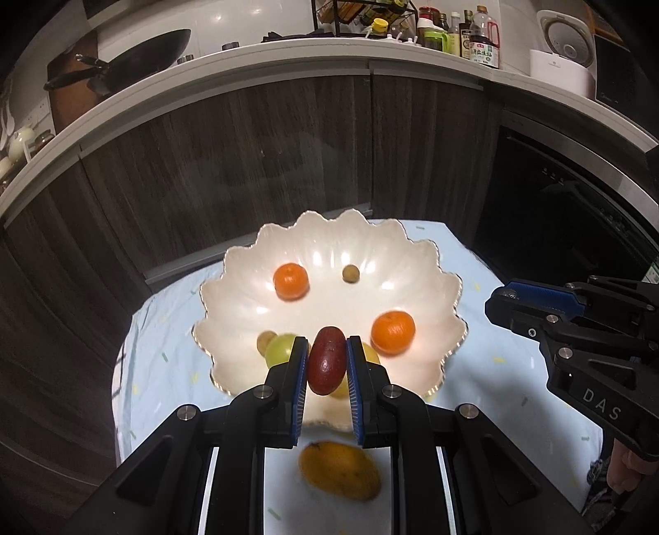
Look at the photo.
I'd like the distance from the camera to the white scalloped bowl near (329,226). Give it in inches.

13.7

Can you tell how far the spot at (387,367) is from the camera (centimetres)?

24.5

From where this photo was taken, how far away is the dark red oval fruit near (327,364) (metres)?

0.106

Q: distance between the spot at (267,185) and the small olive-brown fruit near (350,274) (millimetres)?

272

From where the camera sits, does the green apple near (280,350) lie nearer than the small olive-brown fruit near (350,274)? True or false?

True.

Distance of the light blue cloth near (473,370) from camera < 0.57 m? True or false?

True.

